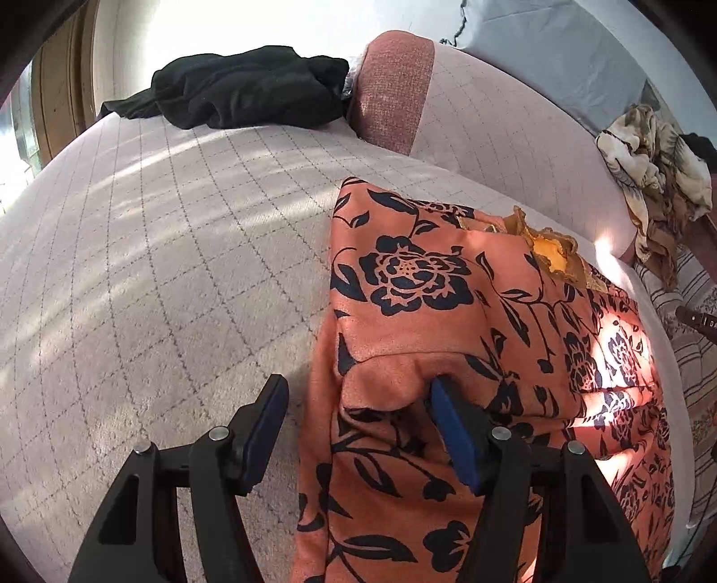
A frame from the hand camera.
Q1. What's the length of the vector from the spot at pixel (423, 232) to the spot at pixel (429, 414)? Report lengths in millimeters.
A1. Roughly 140 mm in a straight line.

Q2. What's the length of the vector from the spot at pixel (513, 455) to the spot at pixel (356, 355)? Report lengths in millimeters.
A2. Roughly 79 mm in a straight line.

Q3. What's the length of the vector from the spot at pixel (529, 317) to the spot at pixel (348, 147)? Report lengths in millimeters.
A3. Roughly 271 mm in a straight line.

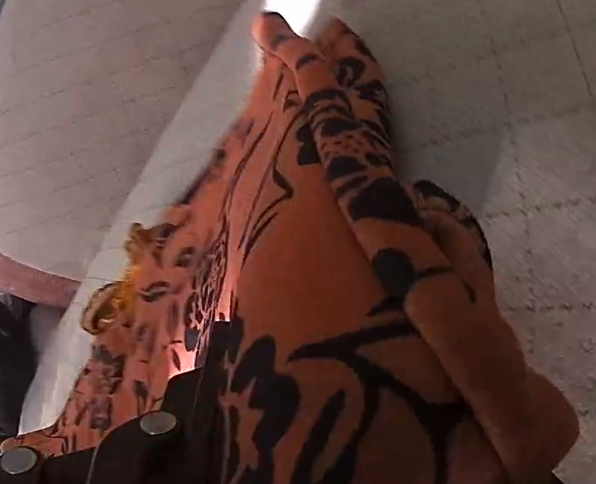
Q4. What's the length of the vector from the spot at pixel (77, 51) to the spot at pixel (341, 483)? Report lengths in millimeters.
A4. Roughly 454 mm in a straight line.

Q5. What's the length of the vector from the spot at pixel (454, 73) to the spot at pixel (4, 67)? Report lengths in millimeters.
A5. Roughly 460 mm in a straight line.

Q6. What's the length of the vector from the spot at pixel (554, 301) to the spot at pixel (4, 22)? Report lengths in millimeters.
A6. Roughly 556 mm in a straight line.

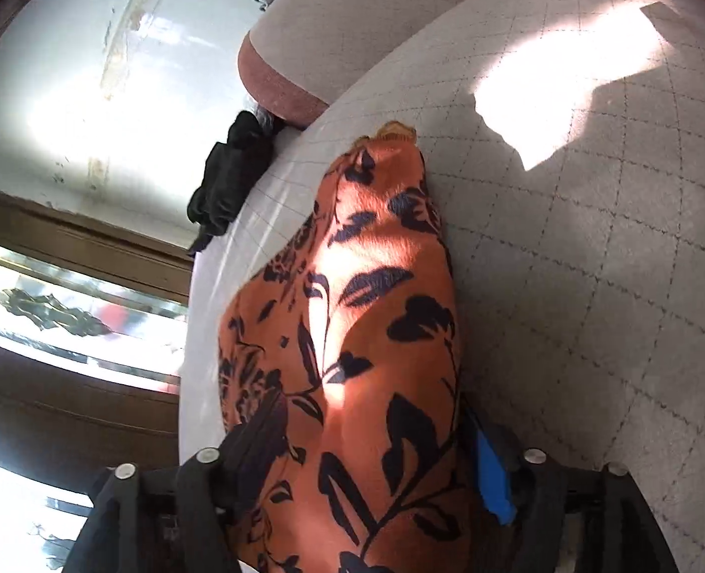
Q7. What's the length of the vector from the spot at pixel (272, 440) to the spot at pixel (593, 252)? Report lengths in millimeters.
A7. Roughly 152 mm in a straight line.

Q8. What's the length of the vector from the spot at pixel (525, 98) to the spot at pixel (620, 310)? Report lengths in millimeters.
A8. Roughly 153 mm in a straight line.

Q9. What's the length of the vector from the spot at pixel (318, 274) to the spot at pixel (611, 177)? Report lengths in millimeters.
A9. Roughly 157 mm in a straight line.

